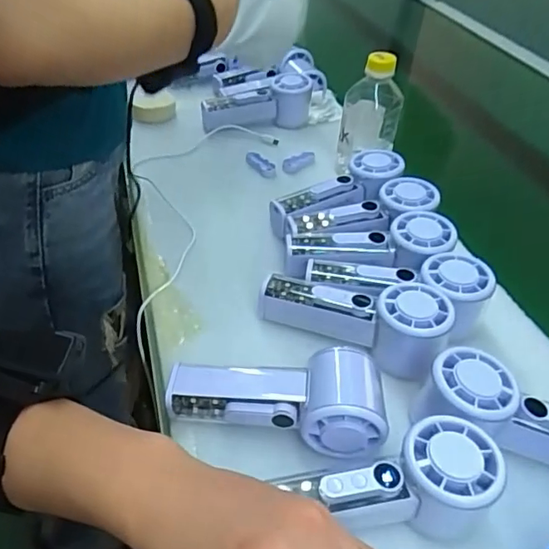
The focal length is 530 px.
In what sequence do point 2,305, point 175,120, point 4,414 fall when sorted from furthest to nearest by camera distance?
point 175,120 > point 2,305 > point 4,414

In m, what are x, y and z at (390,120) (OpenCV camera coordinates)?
(0.132, -0.177, 0.617)

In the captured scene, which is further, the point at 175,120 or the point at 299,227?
the point at 175,120

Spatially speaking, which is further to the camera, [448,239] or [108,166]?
[108,166]

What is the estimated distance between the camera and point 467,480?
0.328 meters

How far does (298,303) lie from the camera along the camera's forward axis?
1.485 feet

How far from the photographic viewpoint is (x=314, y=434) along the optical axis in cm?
37.4

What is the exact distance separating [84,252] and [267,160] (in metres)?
0.259

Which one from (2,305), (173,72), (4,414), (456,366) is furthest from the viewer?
(2,305)

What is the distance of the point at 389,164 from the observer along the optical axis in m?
0.573

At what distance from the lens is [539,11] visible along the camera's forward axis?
1274mm

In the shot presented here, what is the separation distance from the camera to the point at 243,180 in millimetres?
663

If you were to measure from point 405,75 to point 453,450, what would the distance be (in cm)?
106.6

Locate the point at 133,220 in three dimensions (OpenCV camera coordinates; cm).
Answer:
(-15.6, -6.0, 57.5)

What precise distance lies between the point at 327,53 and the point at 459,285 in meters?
0.995

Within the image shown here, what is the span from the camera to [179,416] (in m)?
0.392

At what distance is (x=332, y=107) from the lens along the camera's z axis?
0.793 m

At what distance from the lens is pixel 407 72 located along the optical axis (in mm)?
1218

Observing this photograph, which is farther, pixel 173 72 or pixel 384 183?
pixel 384 183

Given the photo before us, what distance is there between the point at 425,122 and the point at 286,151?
0.747 meters

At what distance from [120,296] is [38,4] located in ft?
1.079

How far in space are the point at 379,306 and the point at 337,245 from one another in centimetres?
10.2

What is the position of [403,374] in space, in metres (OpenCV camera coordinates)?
(0.104, 0.082, 0.449)
